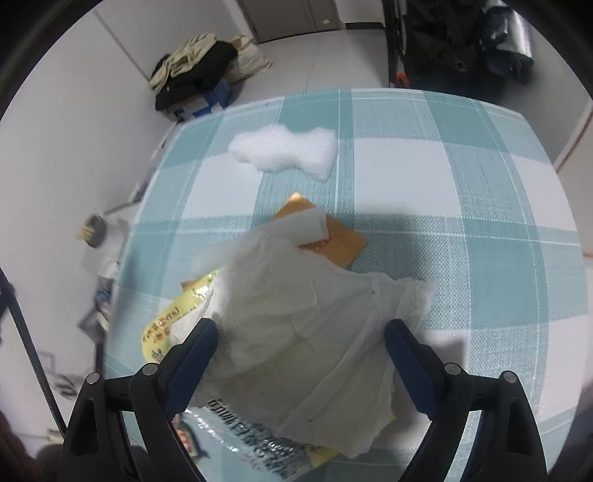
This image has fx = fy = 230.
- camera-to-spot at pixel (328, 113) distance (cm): 17.5
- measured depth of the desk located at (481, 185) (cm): 11.9
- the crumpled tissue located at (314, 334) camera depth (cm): 10.4
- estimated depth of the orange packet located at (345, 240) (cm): 13.2
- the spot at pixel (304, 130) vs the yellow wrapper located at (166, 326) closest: yellow wrapper located at (166, 326)
